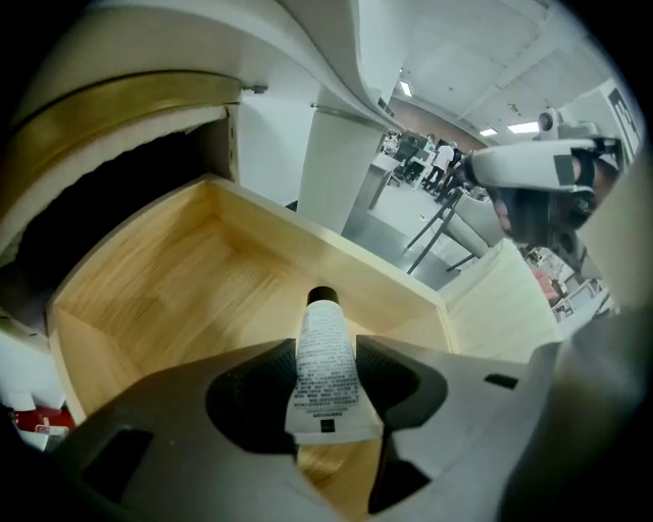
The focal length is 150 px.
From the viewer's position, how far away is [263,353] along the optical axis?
0.220ft

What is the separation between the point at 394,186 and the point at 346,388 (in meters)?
3.707

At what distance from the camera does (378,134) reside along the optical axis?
1.523ft

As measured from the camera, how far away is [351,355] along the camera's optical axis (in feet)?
0.309

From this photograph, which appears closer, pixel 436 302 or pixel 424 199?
pixel 436 302

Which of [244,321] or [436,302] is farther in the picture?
[244,321]

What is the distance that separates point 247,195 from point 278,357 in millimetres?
142

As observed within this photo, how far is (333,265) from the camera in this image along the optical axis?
0.138 metres

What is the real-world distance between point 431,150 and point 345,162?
4.127m

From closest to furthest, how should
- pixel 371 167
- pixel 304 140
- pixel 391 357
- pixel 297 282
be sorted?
pixel 391 357 → pixel 297 282 → pixel 304 140 → pixel 371 167

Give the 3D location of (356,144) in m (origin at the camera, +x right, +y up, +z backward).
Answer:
(0.118, 0.444, -0.493)

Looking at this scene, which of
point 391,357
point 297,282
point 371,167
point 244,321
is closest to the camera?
point 391,357

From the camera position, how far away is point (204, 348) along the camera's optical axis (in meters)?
0.128

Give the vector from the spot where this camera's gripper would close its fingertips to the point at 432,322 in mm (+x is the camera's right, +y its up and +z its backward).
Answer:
(87, -1, -6)

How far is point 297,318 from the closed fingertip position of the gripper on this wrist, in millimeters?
80

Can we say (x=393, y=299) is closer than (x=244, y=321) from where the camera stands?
Yes

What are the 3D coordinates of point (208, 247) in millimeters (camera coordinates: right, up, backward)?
(-161, 20, -184)

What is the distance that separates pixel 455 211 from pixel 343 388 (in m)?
1.011

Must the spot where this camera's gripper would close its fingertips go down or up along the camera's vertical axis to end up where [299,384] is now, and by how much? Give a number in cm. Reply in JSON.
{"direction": "down", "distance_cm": 2.0}

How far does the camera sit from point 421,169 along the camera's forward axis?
120.37 inches

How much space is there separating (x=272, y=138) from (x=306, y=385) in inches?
36.15

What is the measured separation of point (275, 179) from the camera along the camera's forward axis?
0.836 m

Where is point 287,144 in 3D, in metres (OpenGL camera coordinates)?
(-0.210, 0.652, -0.721)

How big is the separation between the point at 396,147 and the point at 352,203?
11.435 ft

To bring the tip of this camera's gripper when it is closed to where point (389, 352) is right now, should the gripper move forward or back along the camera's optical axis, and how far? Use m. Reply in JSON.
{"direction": "back", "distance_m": 0.044}

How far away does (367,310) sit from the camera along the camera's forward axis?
0.161 m

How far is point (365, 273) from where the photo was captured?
12.6cm
